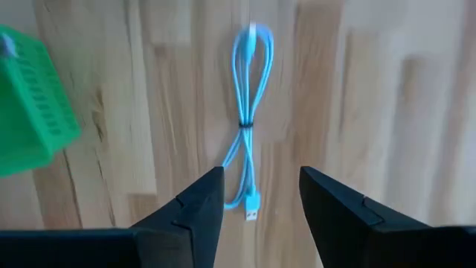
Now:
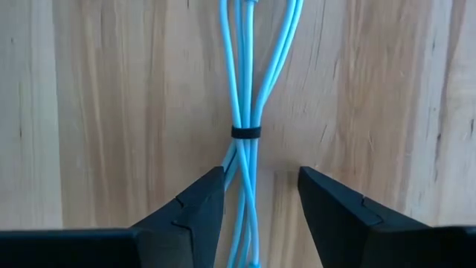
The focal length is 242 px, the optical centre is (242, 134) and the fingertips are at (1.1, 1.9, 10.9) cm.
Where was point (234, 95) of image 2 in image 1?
[240, 106]
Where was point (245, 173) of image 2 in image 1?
[246, 144]
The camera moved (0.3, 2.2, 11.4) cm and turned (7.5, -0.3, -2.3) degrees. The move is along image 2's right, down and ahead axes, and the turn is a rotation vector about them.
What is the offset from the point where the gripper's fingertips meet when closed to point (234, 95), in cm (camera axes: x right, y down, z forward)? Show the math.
Same point in image 1: (240, 106)
Lens distortion: small
With the camera's turn undone = (240, 106) rotated by (-7.5, 0.3, 2.3) degrees = (242, 138)
Disparity in y = 138 - 95 = 43 px
Pixels from centre = 138 - 134 = 4 px
Depth = (focal length · move down - pixels from centre · move ahead) / disparity = (242 · 2.2 - 4 · 11.4) / 43 = (532.4 - 45.6) / 43 = 486.8 / 43 = 11.3 cm
Right of the camera = (x - centre x) · depth / focal length = (234 - 242) · 11.3 / 242 = -0.4 cm
Down from the camera = (y - centre y) · depth / focal length = (95 - 134) · 11.3 / 242 = -1.8 cm
Offset = (right, down, depth) - fingertips = (-0.4, -1.8, 11.3) - (1.1, 1.9, 10.9) = (-1.5, -3.7, 0.4) cm
Would closing now pinch that exact spot? no
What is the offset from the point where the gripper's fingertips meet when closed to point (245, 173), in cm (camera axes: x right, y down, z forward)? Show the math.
Same point in image 1: (246, 144)
Lens distortion: small
With the camera's turn undone = (246, 144) rotated by (-7.5, 0.3, 2.3) degrees = (246, 176)
Disparity in y = 176 - 173 = 3 px, too small to triangulate
Depth by eye ≈ 10.7 cm
Right of the camera = (x - centre x) · depth / focal length = (245 - 242) · 10.7 / 242 = 0.1 cm
Down from the camera = (y - centre y) · depth / focal length = (173 - 134) · 10.7 / 242 = 1.7 cm
Offset = (right, down, depth) - fingertips = (0.1, 1.7, 10.7) - (1.1, 1.9, 10.9) = (-1.0, -0.2, -0.2) cm
Would closing now pinch that exact spot? yes
